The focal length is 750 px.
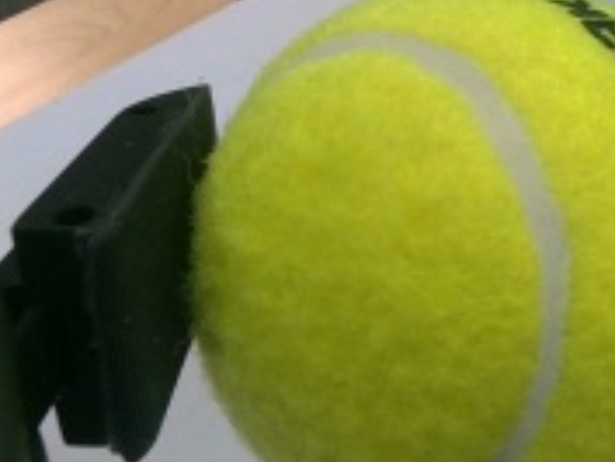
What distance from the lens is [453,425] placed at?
0.075 m

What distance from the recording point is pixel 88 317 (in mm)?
81

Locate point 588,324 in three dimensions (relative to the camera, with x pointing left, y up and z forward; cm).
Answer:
(-2.7, -0.9, 7.1)

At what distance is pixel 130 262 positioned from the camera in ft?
0.271

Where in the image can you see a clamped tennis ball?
[484,265]

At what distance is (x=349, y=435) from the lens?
8.0 centimetres

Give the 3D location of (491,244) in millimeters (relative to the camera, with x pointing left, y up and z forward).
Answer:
(-18, -1, 72)

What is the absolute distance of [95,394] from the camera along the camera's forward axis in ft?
0.278

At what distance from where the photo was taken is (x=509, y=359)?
0.236ft

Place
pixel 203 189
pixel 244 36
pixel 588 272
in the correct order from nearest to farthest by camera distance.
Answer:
1. pixel 588 272
2. pixel 203 189
3. pixel 244 36

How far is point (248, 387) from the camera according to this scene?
0.088m

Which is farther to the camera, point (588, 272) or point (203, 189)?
point (203, 189)

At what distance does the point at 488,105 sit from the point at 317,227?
22 mm

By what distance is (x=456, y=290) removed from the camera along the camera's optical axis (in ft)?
0.238

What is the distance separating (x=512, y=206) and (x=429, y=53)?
2.0 cm

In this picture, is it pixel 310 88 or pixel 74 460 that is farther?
pixel 74 460

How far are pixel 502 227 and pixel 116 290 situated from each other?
4.0cm

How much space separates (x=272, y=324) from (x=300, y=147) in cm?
1.9
